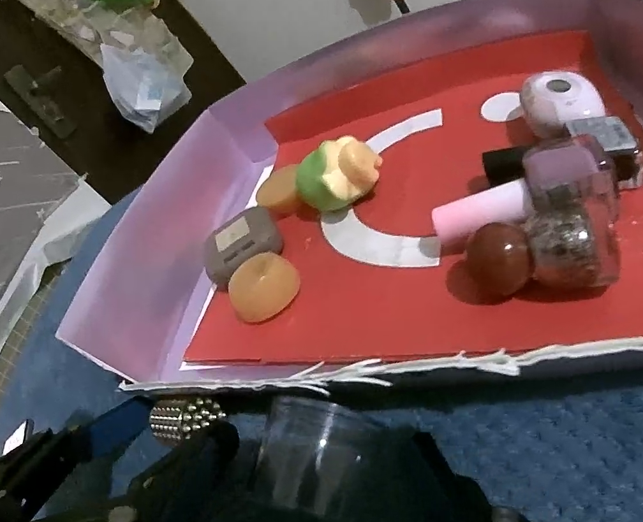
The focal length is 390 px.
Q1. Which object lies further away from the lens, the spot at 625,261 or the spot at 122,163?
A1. The spot at 122,163.

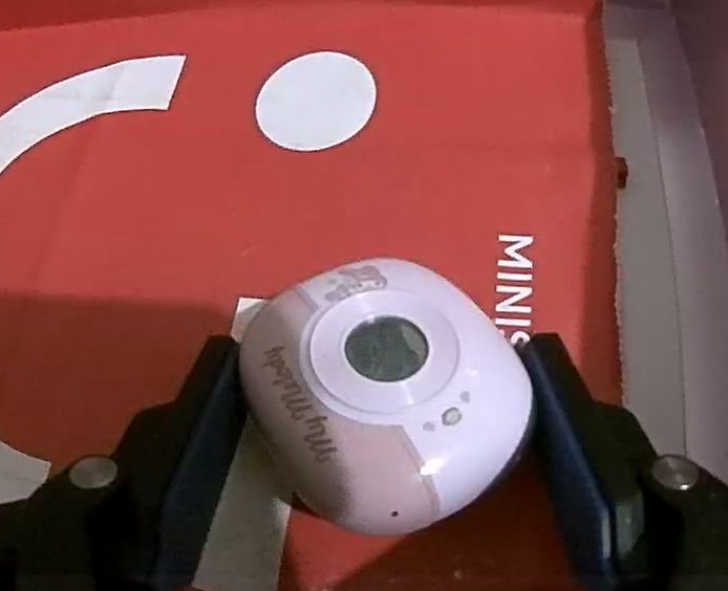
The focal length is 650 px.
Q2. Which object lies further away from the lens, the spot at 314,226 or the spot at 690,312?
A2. The spot at 314,226.

